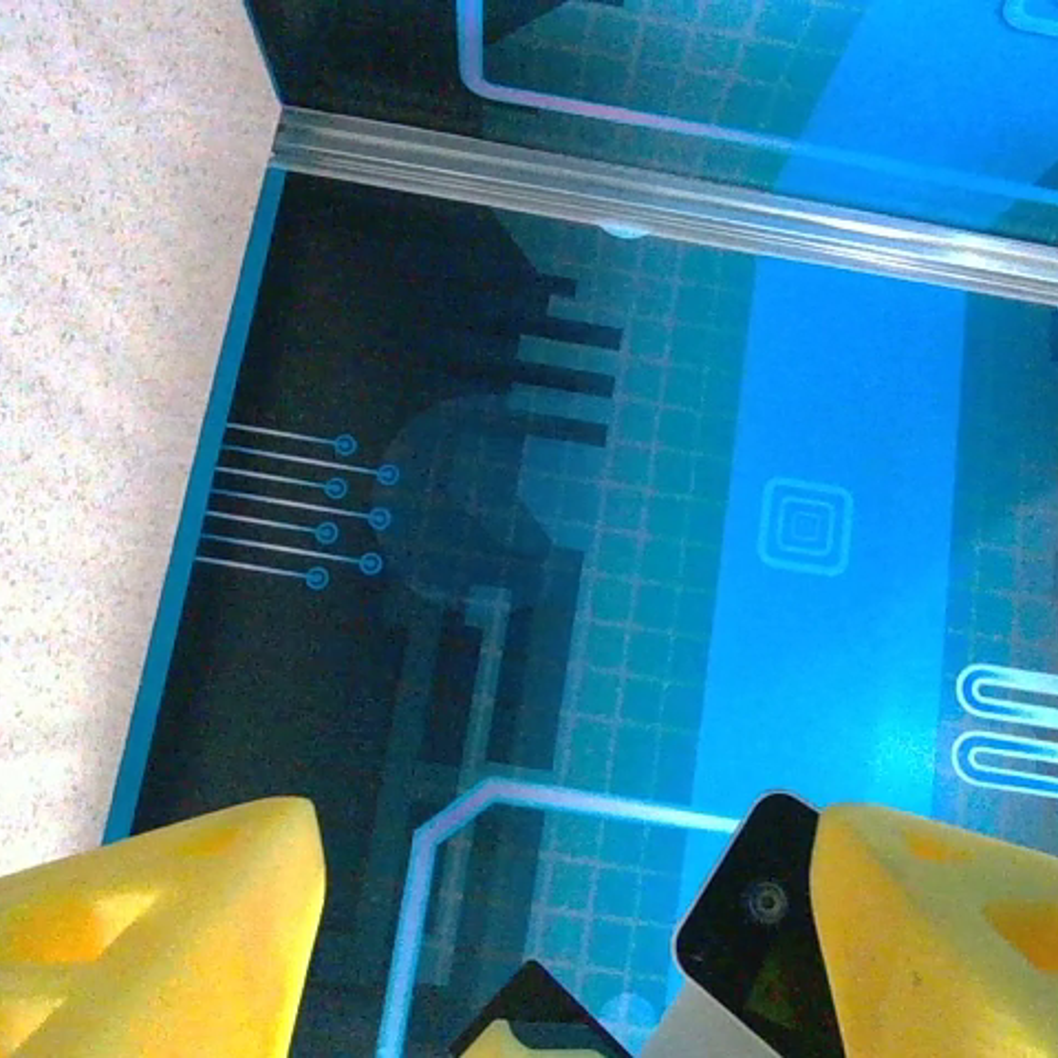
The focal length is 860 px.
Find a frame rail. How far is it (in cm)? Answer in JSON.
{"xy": [730, 210], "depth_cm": 74.6}
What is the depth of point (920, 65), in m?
0.583
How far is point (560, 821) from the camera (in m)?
0.661
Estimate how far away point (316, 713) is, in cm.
66.1
